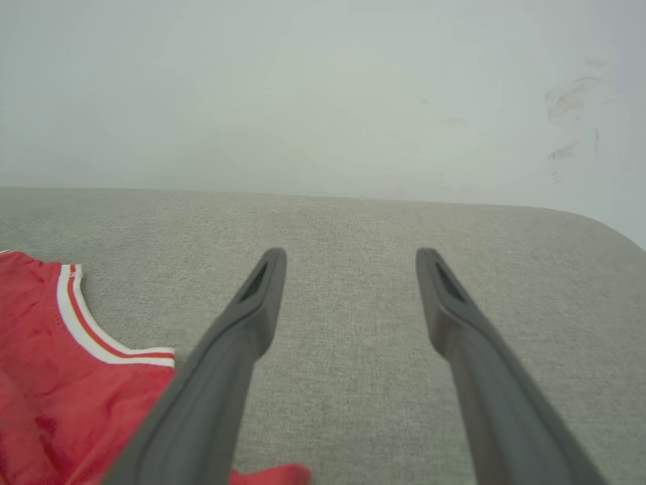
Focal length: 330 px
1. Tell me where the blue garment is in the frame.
The garment is red, at the lower left.
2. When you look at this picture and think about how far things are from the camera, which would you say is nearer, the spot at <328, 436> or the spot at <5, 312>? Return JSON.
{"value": "spot at <328, 436>"}
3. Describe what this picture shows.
Two grey gripper fingers reach over a grey fabric surface with a red garment with white striped trim at the left and a pale, scuffed wall behind.
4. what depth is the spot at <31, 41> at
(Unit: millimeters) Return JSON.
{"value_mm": 556}
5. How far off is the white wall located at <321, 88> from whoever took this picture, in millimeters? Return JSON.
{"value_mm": 538}
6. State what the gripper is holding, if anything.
Nothing is held between the fingers.
